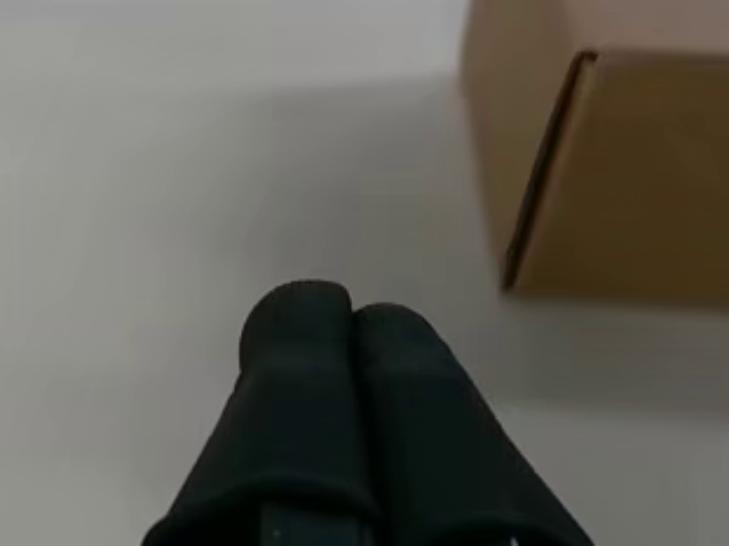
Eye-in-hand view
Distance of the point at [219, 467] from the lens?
About 2.6 inches.
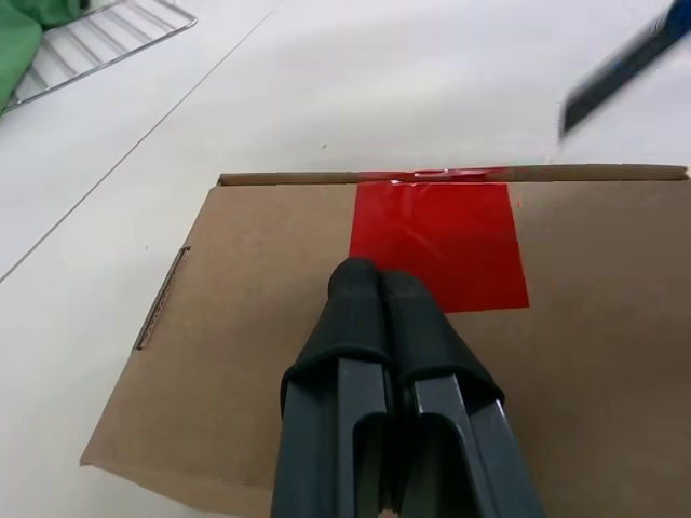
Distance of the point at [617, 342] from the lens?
About 3.6 inches.
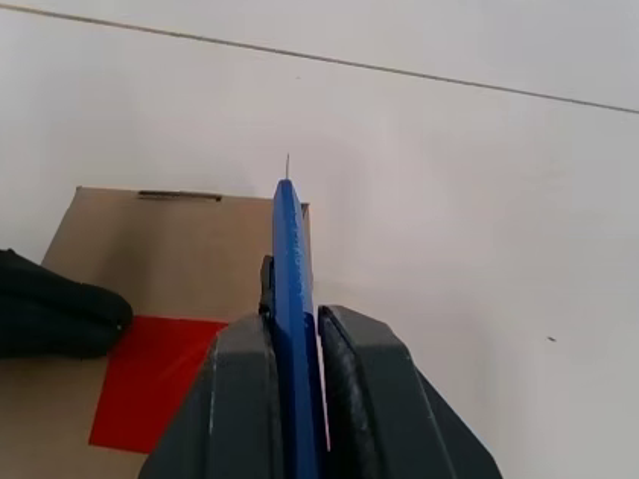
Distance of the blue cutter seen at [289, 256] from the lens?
About 4.1 inches.
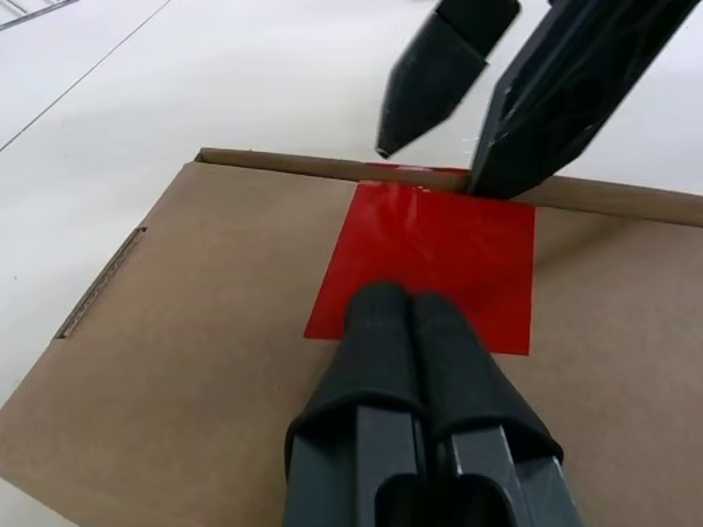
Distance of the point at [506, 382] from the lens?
About 2.8 inches.
